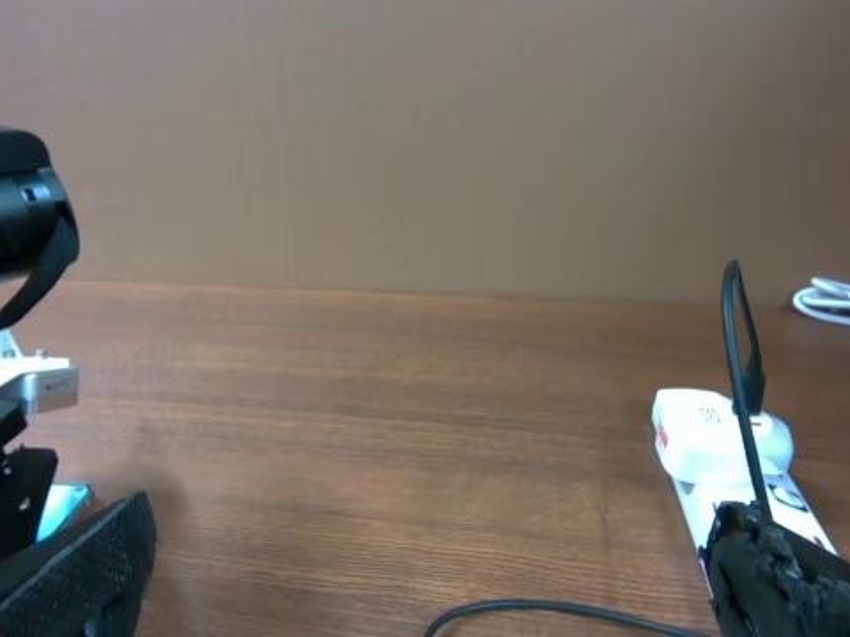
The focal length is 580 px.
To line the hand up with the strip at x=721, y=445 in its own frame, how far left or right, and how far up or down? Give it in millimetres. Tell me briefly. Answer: Move 161 millimeters to the right and 127 millimeters down.
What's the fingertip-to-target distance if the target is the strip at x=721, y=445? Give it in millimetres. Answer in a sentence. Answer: The separation between the fingertips and the strip at x=721, y=445 measures 280 millimeters.
